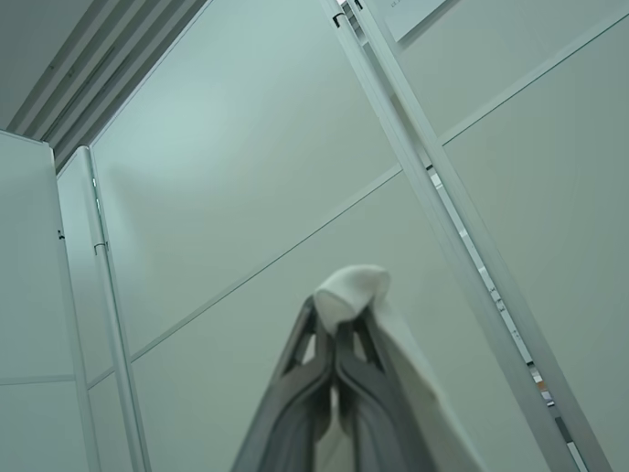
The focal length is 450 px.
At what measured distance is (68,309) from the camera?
1.08 meters

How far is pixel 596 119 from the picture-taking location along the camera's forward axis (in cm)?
53.9

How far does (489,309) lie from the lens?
58.8cm

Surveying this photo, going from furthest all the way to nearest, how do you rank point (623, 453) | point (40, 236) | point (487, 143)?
point (40, 236) → point (487, 143) → point (623, 453)

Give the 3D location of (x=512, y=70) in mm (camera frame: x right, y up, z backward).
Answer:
(267, 221, -613)

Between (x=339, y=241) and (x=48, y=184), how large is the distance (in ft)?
2.98

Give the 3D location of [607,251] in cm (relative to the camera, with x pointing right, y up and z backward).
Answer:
(34.0, -1.7, -51.1)

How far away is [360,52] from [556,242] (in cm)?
44.7

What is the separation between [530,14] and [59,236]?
1.15 metres

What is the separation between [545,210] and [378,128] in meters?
0.29

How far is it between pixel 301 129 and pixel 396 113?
189mm

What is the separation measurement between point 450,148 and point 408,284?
208mm

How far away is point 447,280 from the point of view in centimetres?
64.0

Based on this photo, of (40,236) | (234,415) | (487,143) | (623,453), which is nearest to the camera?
(623,453)

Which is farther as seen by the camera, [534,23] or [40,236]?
[40,236]

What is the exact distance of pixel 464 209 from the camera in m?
0.62

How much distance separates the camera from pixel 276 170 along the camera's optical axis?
856mm

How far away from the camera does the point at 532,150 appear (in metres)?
0.58

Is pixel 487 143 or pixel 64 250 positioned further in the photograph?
pixel 64 250

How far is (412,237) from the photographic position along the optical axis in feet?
2.24

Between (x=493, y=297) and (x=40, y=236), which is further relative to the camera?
(x=40, y=236)

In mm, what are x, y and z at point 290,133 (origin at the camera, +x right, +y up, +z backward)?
(-44, 190, -849)

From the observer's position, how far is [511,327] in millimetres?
568
